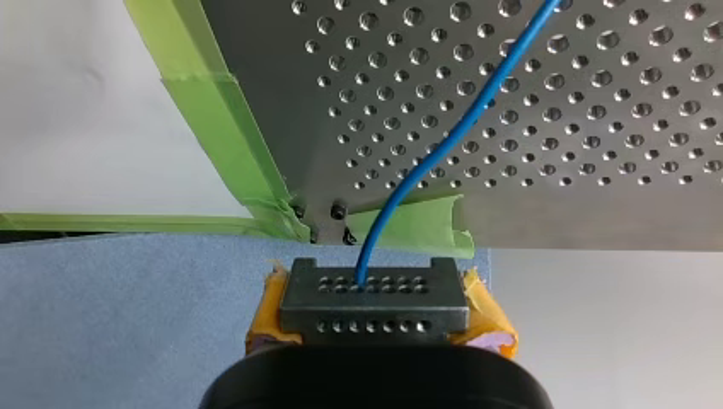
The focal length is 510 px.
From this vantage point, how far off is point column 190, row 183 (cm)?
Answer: 36.3 cm.
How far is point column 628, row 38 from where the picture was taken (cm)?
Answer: 21.9 cm.
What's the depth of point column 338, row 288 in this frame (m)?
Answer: 0.119 m.
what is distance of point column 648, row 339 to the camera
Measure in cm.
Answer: 56.7 cm.
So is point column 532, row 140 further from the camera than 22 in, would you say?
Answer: Nope.
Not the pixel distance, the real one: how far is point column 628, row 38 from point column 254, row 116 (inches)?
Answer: 7.5 in.
